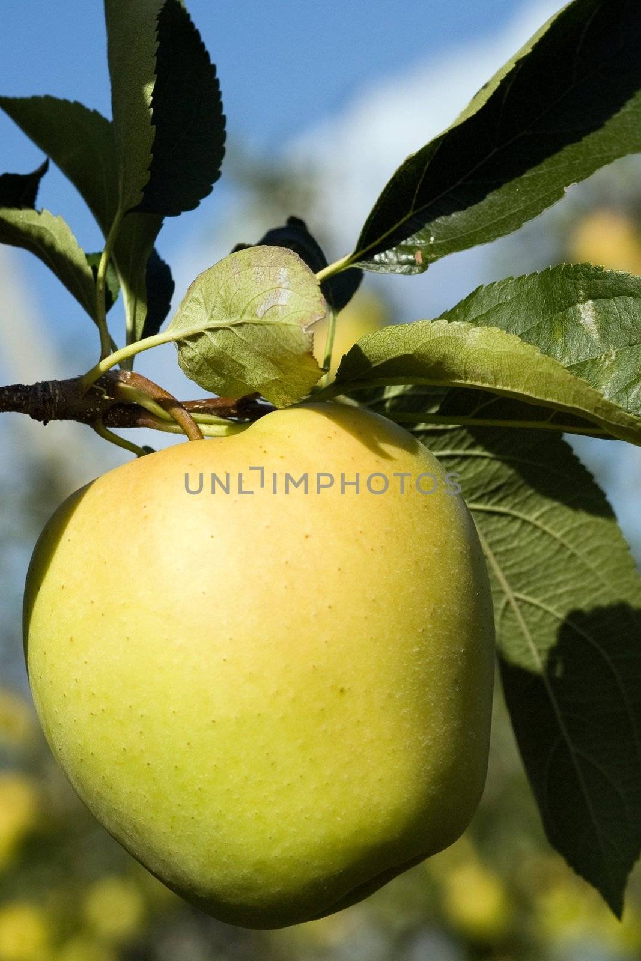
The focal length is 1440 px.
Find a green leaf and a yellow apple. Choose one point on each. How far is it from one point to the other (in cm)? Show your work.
Green leaf: pixel (252, 326), depth ≈ 22.4 cm
Yellow apple: pixel (267, 661), depth ≈ 21.9 cm
Gap across the image ≈ 5.2 cm
Depth gap = 22.4 − 21.9 = 0.5 cm
Distance = √(gap across the image² + depth gap²) = √(5.2² + 0.5²) = 5.2 cm
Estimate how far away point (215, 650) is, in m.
0.219
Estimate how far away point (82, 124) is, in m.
0.278
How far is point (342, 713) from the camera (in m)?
0.223
